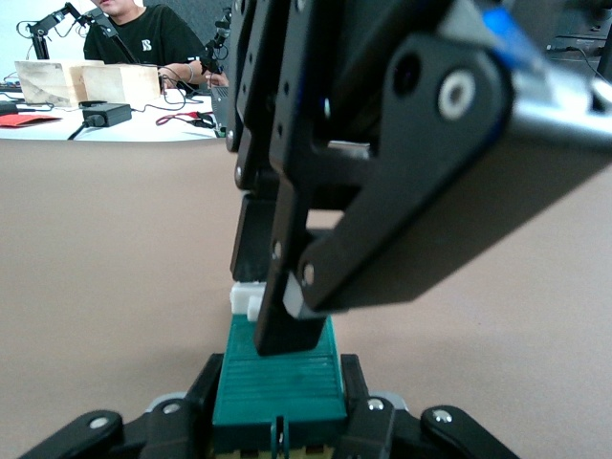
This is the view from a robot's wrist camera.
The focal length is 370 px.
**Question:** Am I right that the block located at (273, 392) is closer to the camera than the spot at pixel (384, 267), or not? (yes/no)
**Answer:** No

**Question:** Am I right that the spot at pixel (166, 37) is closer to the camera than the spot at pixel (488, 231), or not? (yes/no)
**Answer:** No

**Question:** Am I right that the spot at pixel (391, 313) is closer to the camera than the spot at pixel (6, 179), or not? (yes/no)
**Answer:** Yes

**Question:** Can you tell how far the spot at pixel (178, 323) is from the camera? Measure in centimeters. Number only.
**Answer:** 19.5

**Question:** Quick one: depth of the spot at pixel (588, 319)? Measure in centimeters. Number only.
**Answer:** 21.1

